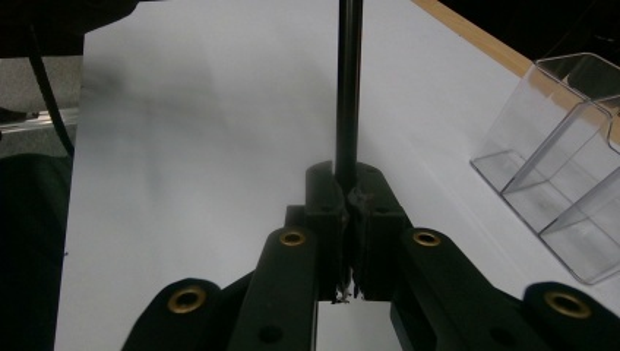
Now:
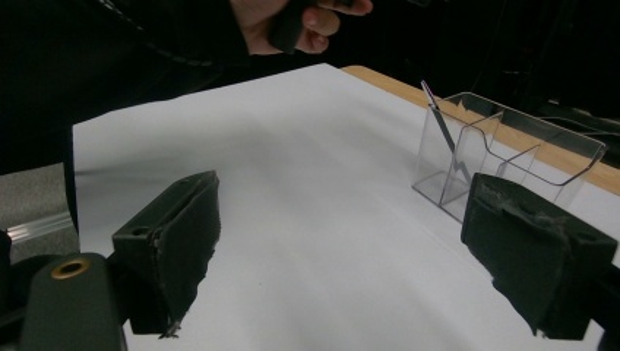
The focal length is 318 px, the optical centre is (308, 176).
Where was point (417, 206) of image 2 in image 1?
[471, 189]
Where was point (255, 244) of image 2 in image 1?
[270, 196]
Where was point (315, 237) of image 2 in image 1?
hidden
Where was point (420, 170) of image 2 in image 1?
[486, 145]
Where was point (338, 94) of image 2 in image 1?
[400, 28]
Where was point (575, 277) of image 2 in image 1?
on the gripper
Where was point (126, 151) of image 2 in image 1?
[145, 54]
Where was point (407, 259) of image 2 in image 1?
hidden
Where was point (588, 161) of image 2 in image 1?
out of view
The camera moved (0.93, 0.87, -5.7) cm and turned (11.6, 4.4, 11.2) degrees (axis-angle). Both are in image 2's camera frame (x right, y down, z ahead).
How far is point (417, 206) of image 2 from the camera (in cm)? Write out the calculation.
Match in image 1: (471, 189)
Lens distortion: small
Corrected for the turn = (471, 189) rotated by (-11.6, -4.4, -11.2) degrees = (450, 223)
Disparity in x = 450 - 417 = 33 px
Pixels from centre = 450 - 308 = 142 px
Depth = (focal length * move right - pixels from centre * move ahead) / disparity = (318 * 0.93 - 142 * (-5.7)) / 33 = (295.74 - (-809.4)) / 33 = 1105.14 / 33 = 33.5 cm
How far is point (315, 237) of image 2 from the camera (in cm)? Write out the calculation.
Match in image 1: hidden, so can't triangulate
Depth by eye ≈ 30.6 cm
